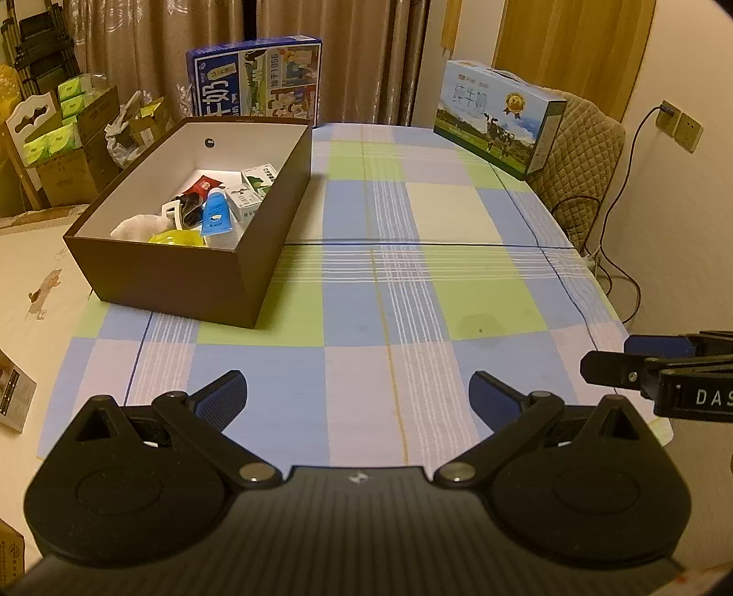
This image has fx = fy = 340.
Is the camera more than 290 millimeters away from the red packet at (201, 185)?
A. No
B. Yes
B
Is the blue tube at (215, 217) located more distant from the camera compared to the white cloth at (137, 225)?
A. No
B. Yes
B
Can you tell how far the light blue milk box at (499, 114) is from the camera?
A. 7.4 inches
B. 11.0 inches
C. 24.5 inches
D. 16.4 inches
C
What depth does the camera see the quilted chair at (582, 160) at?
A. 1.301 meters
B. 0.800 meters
B
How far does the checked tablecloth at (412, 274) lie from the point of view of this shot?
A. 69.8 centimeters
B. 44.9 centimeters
B
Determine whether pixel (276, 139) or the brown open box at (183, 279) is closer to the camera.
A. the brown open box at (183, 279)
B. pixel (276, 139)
A
